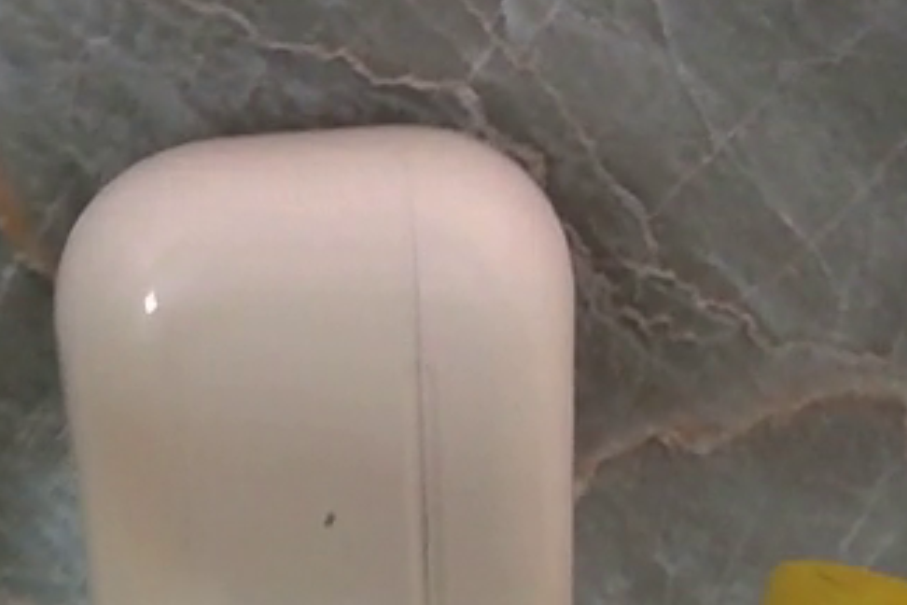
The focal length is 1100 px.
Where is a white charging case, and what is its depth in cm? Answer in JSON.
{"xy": [314, 326], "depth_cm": 9.0}
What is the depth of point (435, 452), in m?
0.092
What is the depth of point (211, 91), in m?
0.102
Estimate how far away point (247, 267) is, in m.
0.090
